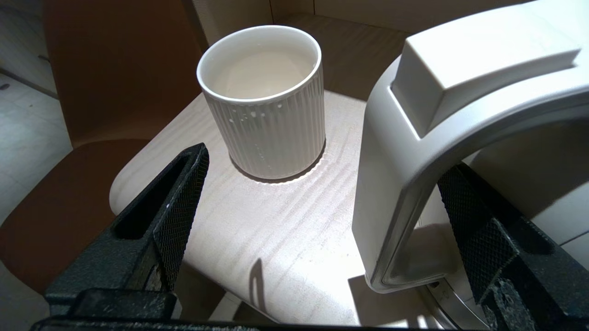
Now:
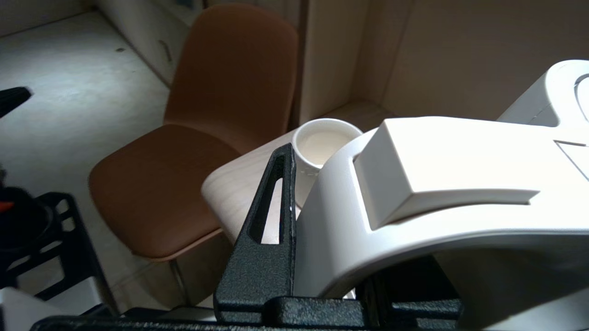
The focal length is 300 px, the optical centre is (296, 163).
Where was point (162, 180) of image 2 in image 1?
[92, 214]
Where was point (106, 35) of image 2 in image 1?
out of view
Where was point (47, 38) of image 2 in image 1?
out of view
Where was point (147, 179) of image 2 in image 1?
[73, 220]
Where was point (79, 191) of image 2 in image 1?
hidden
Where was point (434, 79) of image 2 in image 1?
out of view
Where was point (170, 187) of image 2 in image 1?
[104, 218]
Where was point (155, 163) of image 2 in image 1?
[75, 197]
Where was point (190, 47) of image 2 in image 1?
[49, 34]
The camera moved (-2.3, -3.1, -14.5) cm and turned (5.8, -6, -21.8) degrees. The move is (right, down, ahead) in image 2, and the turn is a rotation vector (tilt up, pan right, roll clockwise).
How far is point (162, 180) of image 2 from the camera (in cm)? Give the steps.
Match in image 1: (92, 214)
Lens distortion: small
With the camera's turn undone = (92, 214) rotated by (-5.8, 6, 21.8) degrees = (123, 171)
Disparity in x = 123 − 162 = -39 px
Pixels from centre = 123 − 296 = -173 px
Depth = (focal length × move right − pixels from centre × move ahead) ÷ disparity = (300 × (-2.3) − (-173) × (-14.5)) ÷ (-39) = (-690 − 2508.5) ÷ (-39) = -3198.5 ÷ (-39) = 82.0 cm
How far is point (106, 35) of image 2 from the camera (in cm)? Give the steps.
Match in image 1: out of view, so can't triangulate
Depth ≈ 238.7 cm
